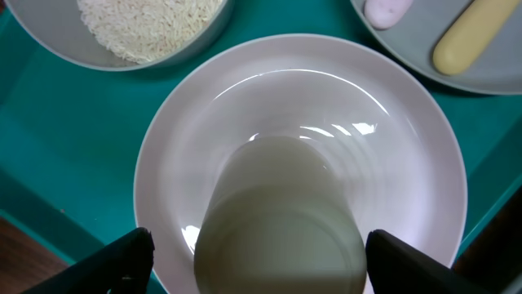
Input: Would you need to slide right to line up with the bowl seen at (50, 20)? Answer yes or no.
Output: no
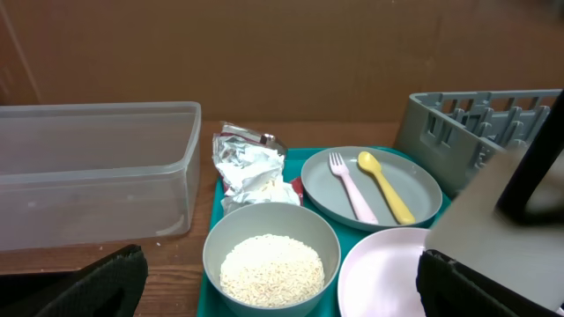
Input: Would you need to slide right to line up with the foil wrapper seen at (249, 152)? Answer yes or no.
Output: no
